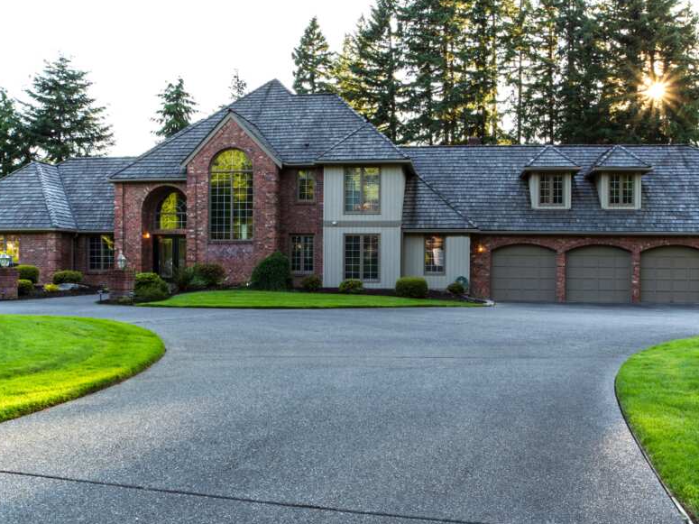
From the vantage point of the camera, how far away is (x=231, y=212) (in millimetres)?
22864

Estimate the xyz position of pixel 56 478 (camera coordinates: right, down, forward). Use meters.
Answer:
(-2.09, 1.55, 3.79)

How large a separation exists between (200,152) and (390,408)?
19382mm

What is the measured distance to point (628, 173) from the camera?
23.2m

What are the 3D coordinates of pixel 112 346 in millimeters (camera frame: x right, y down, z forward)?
(-4004, 1431, 8950)

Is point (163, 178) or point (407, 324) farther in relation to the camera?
point (163, 178)

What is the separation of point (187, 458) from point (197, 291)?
58.1ft

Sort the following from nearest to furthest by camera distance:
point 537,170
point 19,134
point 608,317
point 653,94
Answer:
point 608,317, point 537,170, point 653,94, point 19,134

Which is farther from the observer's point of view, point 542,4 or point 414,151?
point 542,4

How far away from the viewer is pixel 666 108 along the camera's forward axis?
35774 millimetres

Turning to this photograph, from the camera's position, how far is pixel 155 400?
5.99m

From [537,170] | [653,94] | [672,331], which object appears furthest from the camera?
[653,94]

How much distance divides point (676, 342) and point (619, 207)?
14.6 metres

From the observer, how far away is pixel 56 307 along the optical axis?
16739mm

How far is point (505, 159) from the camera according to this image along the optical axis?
84.3ft

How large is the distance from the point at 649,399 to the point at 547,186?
63.0 ft

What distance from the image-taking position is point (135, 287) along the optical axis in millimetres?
19529

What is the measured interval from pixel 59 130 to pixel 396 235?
37.6m

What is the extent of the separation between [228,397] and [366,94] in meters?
38.2

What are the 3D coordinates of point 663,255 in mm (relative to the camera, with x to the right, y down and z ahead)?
(13367, -269, 22453)

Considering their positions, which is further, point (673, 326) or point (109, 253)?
point (109, 253)

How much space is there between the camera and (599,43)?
37.2 metres

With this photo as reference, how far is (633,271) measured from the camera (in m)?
22.4
